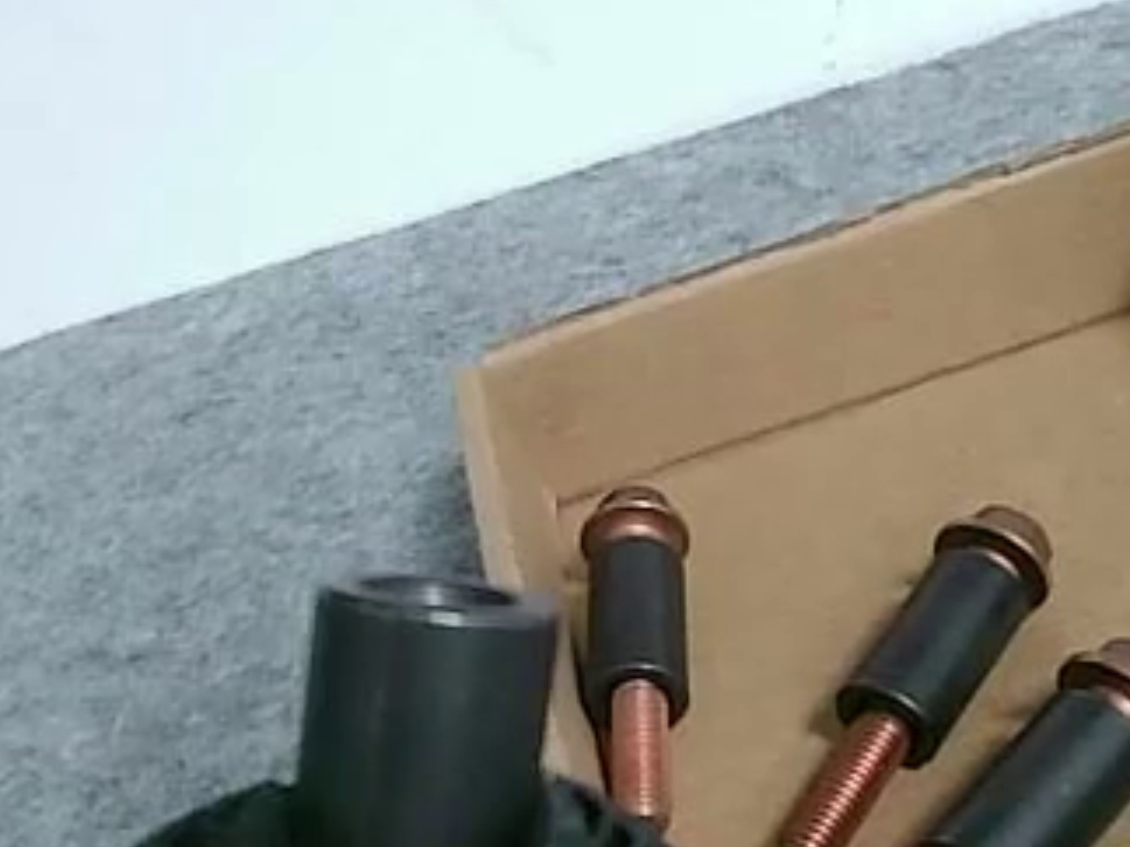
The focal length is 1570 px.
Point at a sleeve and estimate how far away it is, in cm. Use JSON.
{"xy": [425, 694], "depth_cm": 12.0}
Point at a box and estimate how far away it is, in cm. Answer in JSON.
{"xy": [795, 400], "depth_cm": 32.0}
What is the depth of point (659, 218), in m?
0.41
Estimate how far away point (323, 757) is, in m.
0.12
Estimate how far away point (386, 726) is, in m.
0.12
